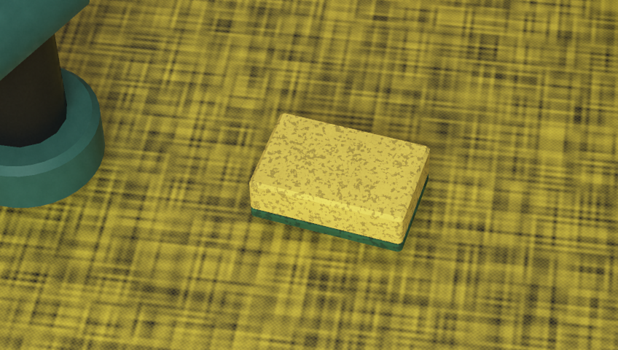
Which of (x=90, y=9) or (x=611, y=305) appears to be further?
(x=90, y=9)

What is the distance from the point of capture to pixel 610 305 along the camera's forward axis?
0.952 meters

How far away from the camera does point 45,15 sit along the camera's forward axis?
36.17 inches

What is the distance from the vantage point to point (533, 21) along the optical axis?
109.2 centimetres

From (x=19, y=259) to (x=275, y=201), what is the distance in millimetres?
144

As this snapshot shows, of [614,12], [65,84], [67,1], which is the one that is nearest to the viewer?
[67,1]

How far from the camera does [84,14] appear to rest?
3.618ft

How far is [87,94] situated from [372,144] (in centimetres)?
16.5

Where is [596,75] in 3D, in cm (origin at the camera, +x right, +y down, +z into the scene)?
(17.2, -5.9, 106.2)

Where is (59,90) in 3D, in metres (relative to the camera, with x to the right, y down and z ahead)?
(-0.137, -0.046, 0.979)

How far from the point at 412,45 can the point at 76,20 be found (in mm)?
208

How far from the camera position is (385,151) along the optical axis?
987 millimetres

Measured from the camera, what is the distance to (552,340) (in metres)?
0.937

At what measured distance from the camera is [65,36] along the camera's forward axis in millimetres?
1091

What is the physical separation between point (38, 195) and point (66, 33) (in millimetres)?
141

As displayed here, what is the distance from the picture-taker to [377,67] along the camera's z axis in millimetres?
1069

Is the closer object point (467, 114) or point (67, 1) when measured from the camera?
point (67, 1)
